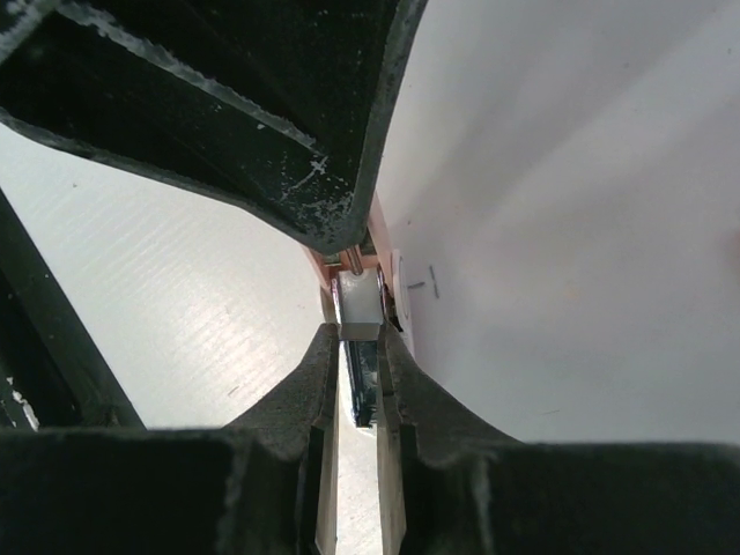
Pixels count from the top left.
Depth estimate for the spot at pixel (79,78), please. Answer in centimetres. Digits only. 7.6
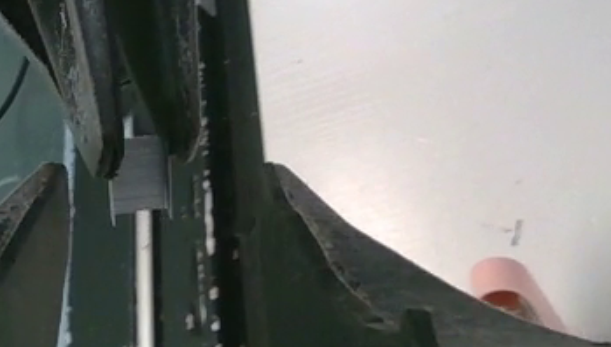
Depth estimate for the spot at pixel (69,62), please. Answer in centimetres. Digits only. 14.4
